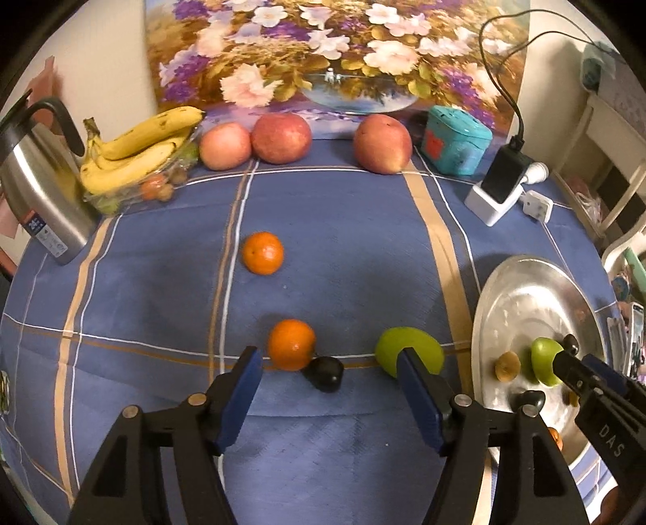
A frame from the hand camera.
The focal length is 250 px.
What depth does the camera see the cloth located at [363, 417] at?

16.0 centimetres.

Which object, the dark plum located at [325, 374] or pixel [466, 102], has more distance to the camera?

Pixel [466, 102].

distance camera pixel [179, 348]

17.9 centimetres.

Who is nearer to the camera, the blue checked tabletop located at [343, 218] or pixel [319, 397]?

Pixel [319, 397].

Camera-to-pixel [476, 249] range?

22.9 centimetres.

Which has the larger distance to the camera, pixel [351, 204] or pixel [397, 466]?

Pixel [351, 204].

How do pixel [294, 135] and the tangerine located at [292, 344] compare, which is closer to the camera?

The tangerine located at [292, 344].

